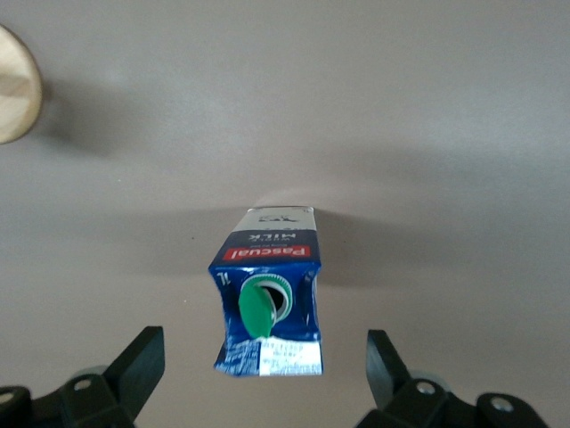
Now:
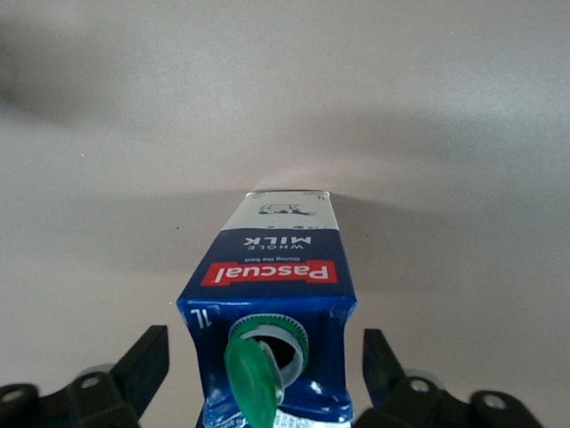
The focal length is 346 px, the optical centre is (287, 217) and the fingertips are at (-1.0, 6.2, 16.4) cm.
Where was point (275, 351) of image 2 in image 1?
[271, 294]
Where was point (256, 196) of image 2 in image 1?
[256, 211]
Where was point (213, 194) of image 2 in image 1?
[221, 210]
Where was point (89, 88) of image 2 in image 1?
[127, 130]
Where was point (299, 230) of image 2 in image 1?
[287, 230]
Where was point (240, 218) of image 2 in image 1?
[244, 224]
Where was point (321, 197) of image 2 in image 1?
[306, 211]
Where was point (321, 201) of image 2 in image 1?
[306, 213]
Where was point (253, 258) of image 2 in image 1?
[255, 245]
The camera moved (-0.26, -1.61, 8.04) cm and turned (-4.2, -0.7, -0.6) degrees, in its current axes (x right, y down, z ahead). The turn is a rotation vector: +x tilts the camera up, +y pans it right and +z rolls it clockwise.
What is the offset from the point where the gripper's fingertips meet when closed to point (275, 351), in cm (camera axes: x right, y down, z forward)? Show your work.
Match in image 1: (271, 294)
Lens distortion: small
Corrected for the turn = (271, 294) rotated by (4.2, 0.7, 0.6) degrees = (275, 268)
Parallax in y = 268 − 351 = -83 px
Pixels from centre = 268 − 217 = 51 px
Depth = (focal length × move down − pixels from centre × move ahead) ÷ parallax = (346 × (-1.61) − 51 × 8.04) ÷ (-83) = (-557.06 − 410.04) ÷ (-83) = -967.1 ÷ (-83) = 11.7 cm
Right of the camera = (x − centre x) × depth ÷ focal length = (275 − 287) × 11.7 ÷ 346 = -0.4 cm
Down from the camera = (y − centre y) × depth ÷ focal length = (351 − 217) × 11.7 ÷ 346 = 4.5 cm
Offset = (right, down, depth) − fingertips = (-0.4, 4.5, 11.7) − (-1.0, 6.2, 16.4) = (0.6, -1.7, -4.7) cm
Between the fingers? no
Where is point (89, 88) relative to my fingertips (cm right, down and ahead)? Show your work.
Match in image 1: (127, 130)
Lens distortion: small
Corrected for the turn = (127, 130) rotated by (4.2, 0.7, 0.6) degrees = (130, 101)
Parallax in x = 130 − 89 = 41 px
Pixels from centre = 130 − 287 = -157 px
Depth = (focal length × move right − pixels from centre × move ahead) ÷ parallax = (346 × (-0.26) − (-157) × 8.04) ÷ 41 = (-89.96 − (-1262.28)) ÷ 41 = 1172.32 ÷ 41 = 28.6 cm
Right of the camera ≈ -16.6 cm
Down from the camera ≈ -10.7 cm
Offset = (right, down, depth) − fingertips = (-16.6, -10.7, 28.6) − (-1.0, 6.2, 16.4) = (-15.6, -16.9, 12.2) cm
Between the fingers? no
